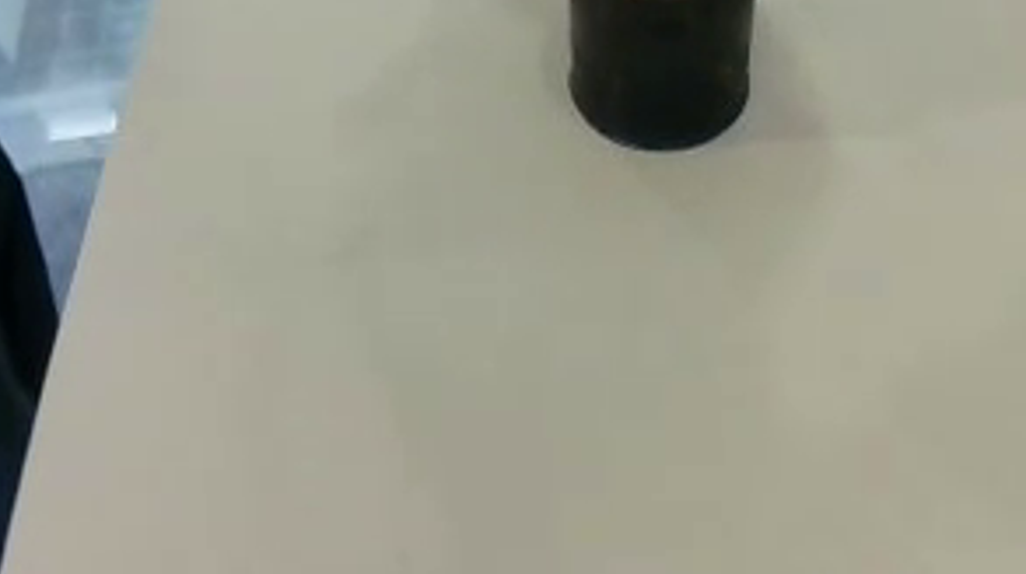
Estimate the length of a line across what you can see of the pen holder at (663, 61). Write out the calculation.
Real size ≈ 7.6 cm
Edge pixels: (571, 12), (752, 33)
Apparent size = √((752 - 571)² + (33 - 12)²) = 182 px
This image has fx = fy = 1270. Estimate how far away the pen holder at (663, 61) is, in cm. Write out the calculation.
Depth = focal length × real size / apparent size = 1270 × 7.6 / 182 = 53.0 cm
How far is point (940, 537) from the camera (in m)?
0.45
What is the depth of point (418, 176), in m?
0.56
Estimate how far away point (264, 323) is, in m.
0.53
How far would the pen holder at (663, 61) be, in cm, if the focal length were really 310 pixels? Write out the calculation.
Depth = focal length × real size / apparent size = 310 × 7.6 / 182 = 12.9 cm
